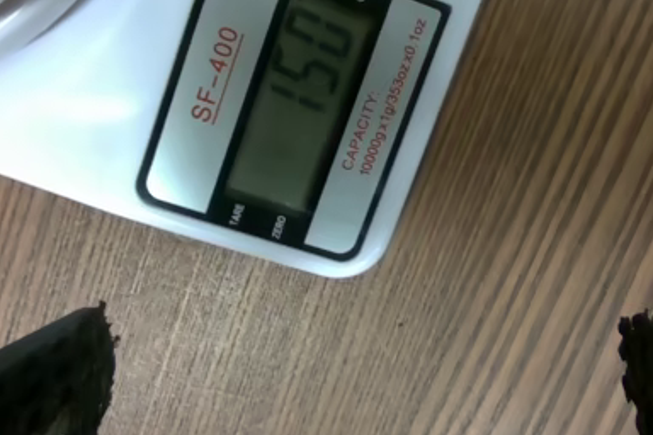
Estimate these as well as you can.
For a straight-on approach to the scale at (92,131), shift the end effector 6.5 cm left and 2.1 cm up.
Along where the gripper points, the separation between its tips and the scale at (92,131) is 4.3 cm.
